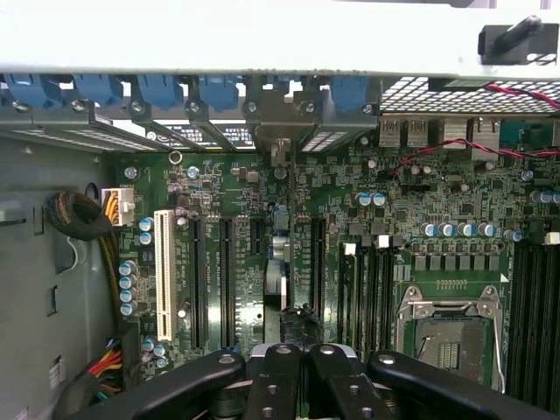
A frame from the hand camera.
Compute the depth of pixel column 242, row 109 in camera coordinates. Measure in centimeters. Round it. Roughly 12 centimeters from the viewpoint.
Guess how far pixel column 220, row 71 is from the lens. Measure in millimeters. It's roughly 82 millimeters from the lens.
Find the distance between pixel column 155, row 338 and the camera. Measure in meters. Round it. It's 0.23 meters away.
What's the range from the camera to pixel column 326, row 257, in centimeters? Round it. Depth: 24 centimeters.
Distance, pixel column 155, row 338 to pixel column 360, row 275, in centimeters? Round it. Around 15 centimeters.
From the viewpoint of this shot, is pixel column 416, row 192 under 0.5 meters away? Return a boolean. True
